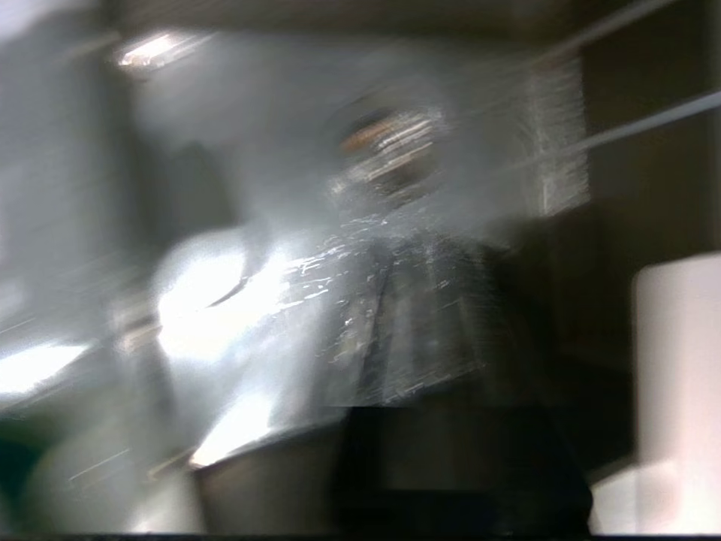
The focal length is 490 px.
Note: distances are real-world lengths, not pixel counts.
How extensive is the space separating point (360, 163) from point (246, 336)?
207 mm

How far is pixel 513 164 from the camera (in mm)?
586

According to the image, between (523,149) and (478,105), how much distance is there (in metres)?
0.082

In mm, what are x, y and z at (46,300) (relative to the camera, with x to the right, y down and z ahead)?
(-247, 24, 398)

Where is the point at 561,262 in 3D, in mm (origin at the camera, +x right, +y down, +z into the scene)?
(249, -10, 596)

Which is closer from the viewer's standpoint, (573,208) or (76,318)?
(76,318)

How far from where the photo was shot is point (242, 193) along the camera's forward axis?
0.461m

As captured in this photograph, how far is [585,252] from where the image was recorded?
1.858 ft

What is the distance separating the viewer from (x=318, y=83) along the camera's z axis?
484 mm

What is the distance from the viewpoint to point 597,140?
531 millimetres

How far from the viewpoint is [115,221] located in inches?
16.36

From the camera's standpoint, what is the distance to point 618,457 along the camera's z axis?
378 millimetres

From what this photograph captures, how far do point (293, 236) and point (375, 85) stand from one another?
18.0cm

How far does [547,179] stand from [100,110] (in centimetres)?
47.5

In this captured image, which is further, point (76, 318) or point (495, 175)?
point (495, 175)

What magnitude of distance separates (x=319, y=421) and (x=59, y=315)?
0.245m

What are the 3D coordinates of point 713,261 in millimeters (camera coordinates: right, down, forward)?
(296, -7, 395)

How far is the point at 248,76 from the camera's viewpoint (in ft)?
1.496

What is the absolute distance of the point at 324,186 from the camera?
0.495 meters

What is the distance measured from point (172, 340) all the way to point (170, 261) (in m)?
0.069

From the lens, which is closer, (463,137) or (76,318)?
(76,318)
